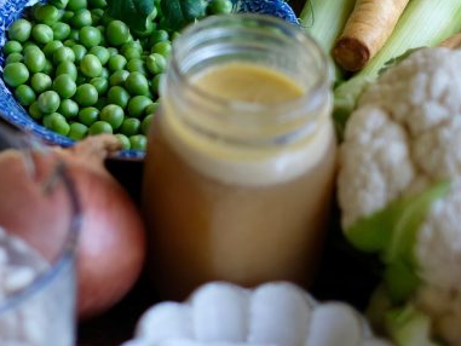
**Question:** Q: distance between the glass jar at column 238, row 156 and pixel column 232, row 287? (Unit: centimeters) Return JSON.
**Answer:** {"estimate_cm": 6.8}

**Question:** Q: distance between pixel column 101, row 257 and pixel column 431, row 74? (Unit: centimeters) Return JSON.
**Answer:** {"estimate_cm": 17.9}

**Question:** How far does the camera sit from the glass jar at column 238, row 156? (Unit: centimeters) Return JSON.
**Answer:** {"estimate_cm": 80.7}

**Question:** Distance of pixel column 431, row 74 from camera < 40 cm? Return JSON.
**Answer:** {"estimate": false}

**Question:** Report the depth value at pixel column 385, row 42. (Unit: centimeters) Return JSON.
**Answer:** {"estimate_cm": 103.9}

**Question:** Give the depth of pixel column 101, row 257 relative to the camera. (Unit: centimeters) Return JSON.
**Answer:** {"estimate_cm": 83.5}

